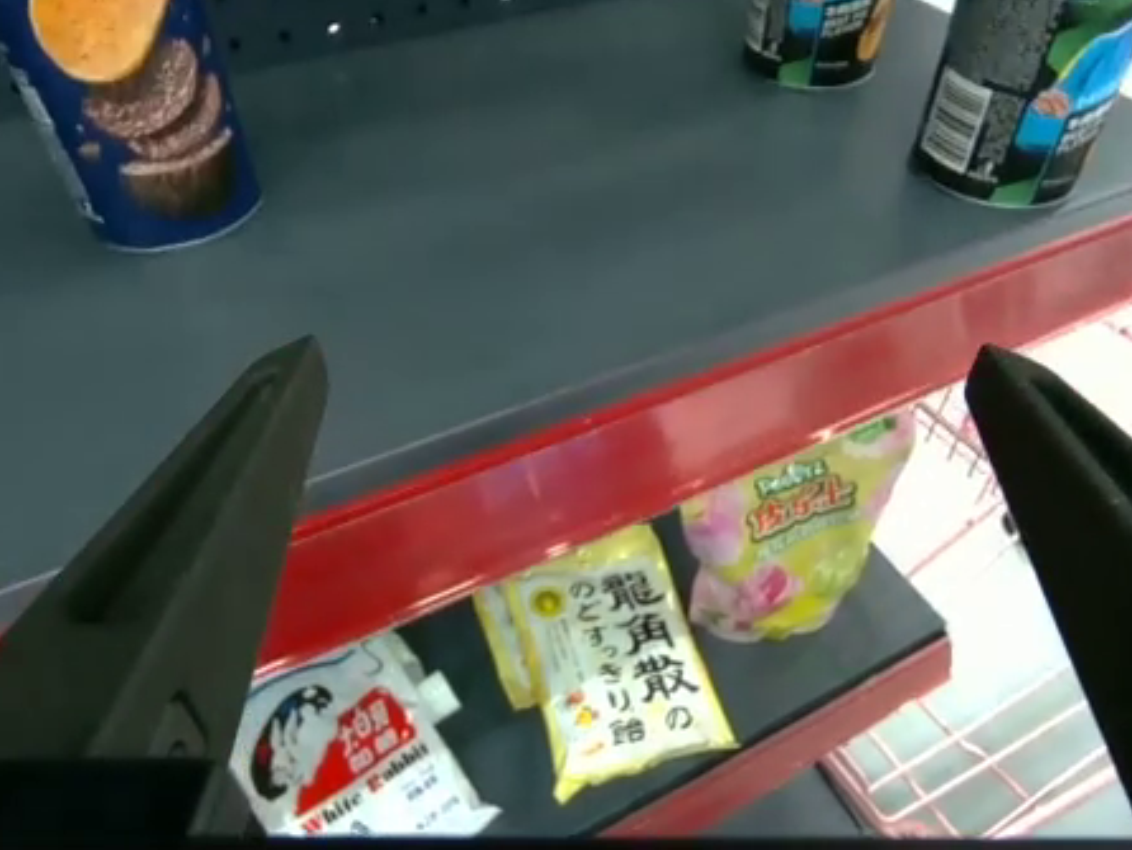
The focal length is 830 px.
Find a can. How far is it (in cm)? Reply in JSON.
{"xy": [87, 3], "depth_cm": 25.3}
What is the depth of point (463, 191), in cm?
34.2
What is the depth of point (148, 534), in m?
0.090
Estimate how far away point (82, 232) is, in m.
0.328
